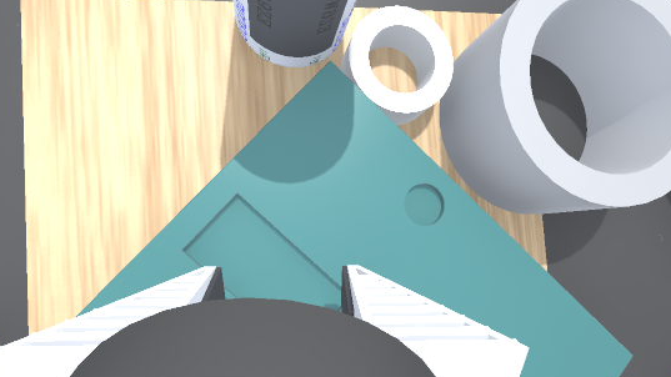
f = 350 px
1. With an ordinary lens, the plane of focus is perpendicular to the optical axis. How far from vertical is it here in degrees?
76 degrees
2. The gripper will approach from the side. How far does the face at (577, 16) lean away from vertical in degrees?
0 degrees
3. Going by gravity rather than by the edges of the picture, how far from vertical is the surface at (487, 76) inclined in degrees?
0 degrees
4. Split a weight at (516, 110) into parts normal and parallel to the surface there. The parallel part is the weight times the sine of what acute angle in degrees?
0 degrees
